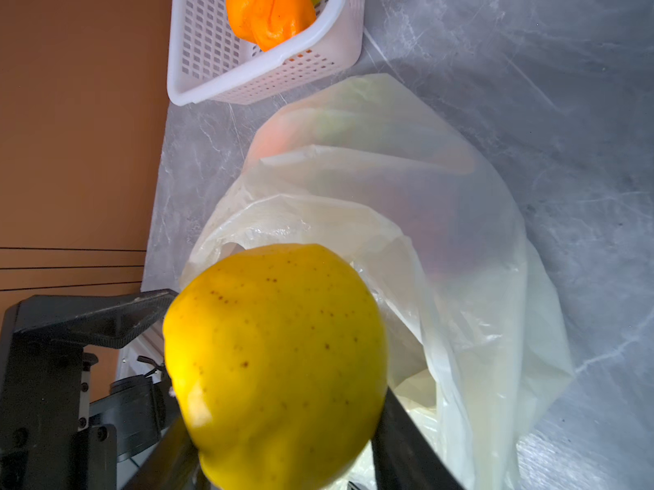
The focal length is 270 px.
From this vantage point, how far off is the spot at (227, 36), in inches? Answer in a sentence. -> The spot at (227, 36) appears at a camera distance of 14.9 in.
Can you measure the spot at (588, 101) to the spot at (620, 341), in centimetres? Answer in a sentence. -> The 3D distance between the spot at (588, 101) and the spot at (620, 341) comes to 15.6 cm.
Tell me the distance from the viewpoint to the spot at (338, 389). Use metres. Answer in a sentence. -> The spot at (338, 389) appears at a camera distance of 0.071 m.
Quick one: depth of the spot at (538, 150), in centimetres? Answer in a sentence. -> The camera sees the spot at (538, 150) at a depth of 23.3 cm.
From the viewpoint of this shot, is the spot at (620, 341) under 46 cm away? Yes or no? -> yes
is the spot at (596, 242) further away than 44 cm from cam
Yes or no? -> no
